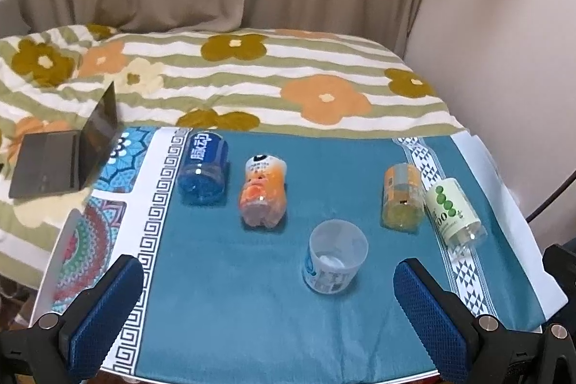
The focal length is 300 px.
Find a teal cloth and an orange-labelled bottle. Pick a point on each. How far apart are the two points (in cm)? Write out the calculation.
Teal cloth: pixel (253, 312), depth ~ 30.5 cm
Orange-labelled bottle: pixel (265, 192), depth ~ 35.2 cm
Difference in the image plane ~ 13.3 cm
Depth difference = 35.2 - 30.5 = 4.7 cm
Distance = sqrt(difference in the image plane**2 + depth difference**2) = sqrt(13.3**2 + 4.7**2) = 14.1 cm
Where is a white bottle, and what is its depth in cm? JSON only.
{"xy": [454, 216], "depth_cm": 34.8}
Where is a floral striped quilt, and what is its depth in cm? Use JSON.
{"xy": [224, 80], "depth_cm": 95.0}
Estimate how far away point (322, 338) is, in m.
0.287
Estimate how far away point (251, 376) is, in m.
0.253
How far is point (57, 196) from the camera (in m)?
0.596
